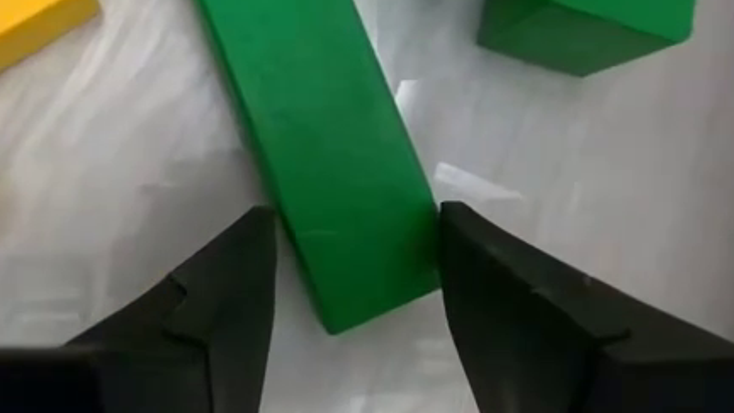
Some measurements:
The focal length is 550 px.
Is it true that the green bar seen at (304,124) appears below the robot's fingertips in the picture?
no
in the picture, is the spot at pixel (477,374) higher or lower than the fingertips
lower
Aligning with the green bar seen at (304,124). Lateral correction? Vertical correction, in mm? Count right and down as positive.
-9, -21
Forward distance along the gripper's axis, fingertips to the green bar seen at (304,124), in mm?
5
